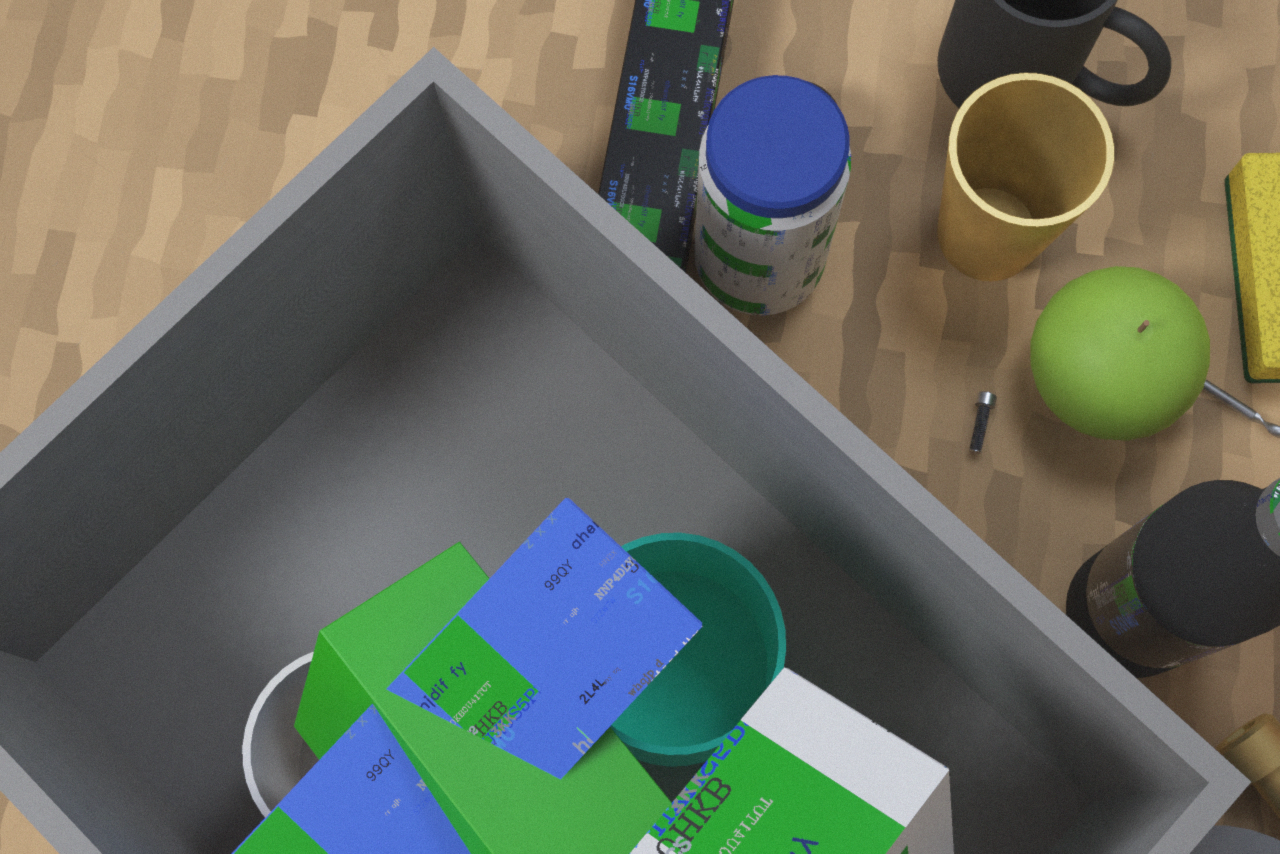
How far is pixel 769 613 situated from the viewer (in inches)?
28.33

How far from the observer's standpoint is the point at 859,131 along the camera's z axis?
0.84 metres

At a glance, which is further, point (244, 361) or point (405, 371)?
point (405, 371)

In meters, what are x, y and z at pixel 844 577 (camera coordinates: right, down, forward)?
(0.092, 0.068, 0.789)

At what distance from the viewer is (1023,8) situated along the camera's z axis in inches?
33.65

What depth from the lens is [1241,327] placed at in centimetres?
81.4

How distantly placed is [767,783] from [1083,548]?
290 millimetres

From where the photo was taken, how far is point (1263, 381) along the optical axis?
808 millimetres

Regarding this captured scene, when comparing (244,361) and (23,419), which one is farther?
(23,419)

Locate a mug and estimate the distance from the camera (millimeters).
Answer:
(1044, 46), 760 millimeters

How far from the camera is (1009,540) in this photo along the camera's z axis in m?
0.80

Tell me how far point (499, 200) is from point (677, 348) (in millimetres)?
105

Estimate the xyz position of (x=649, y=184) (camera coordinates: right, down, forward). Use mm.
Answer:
(4, -111, 800)

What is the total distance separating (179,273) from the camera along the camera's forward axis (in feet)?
2.73

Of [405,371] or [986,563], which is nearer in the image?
[986,563]

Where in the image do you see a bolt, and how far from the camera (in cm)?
[982, 419], 80.2 cm

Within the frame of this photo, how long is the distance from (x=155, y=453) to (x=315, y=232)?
118 millimetres

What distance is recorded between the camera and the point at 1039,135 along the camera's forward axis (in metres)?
0.78

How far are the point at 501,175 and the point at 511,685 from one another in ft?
0.73
